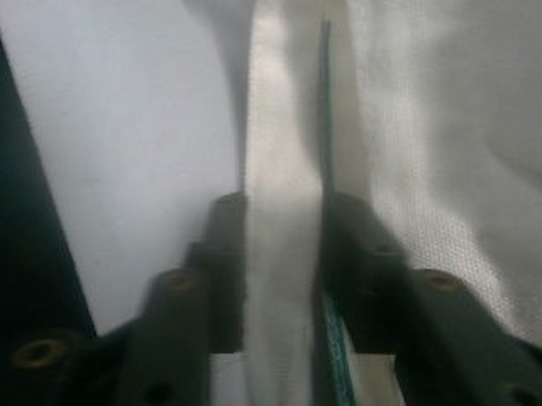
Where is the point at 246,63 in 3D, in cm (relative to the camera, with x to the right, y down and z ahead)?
(-0.9, -4.9, 13.0)

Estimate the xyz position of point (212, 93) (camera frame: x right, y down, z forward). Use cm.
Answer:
(-2.0, -3.8, 12.7)

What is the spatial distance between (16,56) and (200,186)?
7.6 cm

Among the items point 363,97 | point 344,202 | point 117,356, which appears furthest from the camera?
point 363,97

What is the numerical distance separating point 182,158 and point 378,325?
3.06 inches

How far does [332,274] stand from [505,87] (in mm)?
80

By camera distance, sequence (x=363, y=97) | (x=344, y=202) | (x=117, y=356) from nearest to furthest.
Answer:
(x=117, y=356) < (x=344, y=202) < (x=363, y=97)

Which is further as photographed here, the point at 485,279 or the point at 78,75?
the point at 78,75

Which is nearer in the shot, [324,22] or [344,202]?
[344,202]

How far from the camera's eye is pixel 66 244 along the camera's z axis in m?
0.107

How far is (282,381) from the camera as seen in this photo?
0.088 meters

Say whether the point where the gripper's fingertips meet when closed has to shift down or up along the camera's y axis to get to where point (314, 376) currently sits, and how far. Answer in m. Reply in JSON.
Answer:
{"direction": "down", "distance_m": 0.036}

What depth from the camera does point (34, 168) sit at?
0.110 m

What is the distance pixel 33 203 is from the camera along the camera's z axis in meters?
0.108

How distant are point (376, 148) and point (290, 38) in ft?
0.141

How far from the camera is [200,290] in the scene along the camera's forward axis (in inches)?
2.61

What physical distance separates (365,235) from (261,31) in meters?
0.078

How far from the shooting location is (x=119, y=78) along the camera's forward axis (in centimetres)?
12.2

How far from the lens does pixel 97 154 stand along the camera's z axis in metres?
0.114

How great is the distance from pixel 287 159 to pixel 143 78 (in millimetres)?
61

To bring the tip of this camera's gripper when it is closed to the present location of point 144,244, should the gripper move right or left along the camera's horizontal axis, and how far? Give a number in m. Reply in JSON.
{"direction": "left", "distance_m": 0.042}

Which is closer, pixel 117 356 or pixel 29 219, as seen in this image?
pixel 117 356

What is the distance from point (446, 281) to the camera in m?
0.069

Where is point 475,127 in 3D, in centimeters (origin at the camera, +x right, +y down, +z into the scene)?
(6.1, -2.3, 11.3)

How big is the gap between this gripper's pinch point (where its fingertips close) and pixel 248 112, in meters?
0.038

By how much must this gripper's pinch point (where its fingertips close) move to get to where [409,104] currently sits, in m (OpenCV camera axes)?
(0.039, -0.037, 0.003)

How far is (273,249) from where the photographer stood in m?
0.095
